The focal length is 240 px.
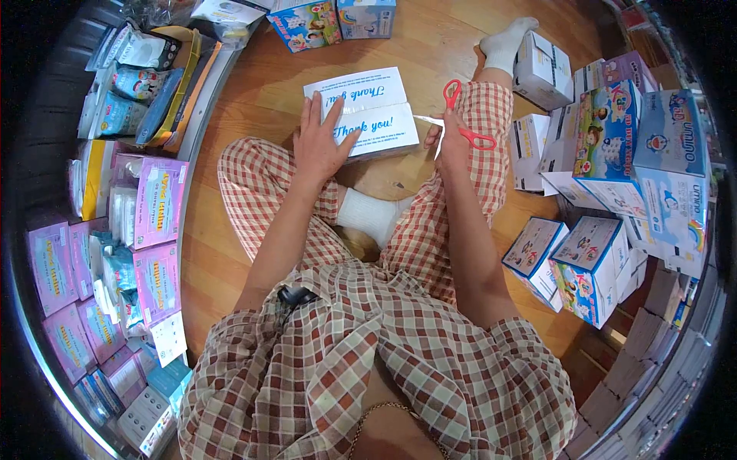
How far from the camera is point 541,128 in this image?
396 millimetres

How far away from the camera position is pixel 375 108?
1.258 ft

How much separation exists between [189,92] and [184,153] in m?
0.15

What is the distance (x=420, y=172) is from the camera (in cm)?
54.3

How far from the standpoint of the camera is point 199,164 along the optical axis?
52.5cm

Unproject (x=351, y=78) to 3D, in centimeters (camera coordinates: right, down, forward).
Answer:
(-3.8, -28.9, 37.1)

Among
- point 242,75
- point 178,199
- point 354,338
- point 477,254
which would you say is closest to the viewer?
point 354,338

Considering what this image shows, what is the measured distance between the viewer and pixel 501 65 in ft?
1.39

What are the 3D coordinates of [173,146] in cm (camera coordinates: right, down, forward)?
(-43.7, -19.1, 35.2)

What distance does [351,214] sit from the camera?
0.49 metres

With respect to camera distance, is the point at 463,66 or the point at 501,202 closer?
the point at 501,202

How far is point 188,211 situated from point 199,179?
0.11 metres

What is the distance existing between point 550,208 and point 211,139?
1.00m

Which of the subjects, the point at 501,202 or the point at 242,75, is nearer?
the point at 501,202

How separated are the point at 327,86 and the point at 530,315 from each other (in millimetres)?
863

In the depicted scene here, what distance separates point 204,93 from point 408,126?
18.58 inches

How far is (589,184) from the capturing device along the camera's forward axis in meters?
0.26

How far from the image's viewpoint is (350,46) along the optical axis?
0.47m

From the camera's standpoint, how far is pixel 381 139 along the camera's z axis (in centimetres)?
39.4

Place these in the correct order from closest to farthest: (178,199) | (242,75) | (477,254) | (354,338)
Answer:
(354,338), (477,254), (178,199), (242,75)

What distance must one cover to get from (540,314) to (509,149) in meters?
0.55

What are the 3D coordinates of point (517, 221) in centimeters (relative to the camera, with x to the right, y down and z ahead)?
(39.6, -3.2, 55.4)

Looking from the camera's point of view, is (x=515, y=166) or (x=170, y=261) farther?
(x=515, y=166)
